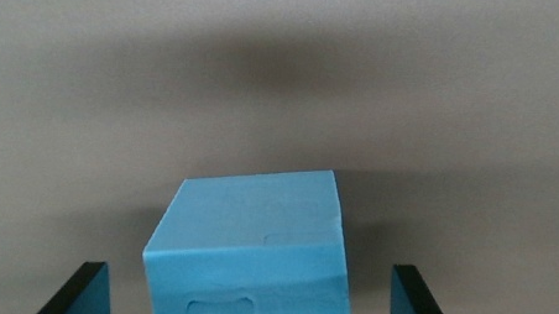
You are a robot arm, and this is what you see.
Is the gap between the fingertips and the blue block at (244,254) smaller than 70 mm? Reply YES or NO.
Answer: YES
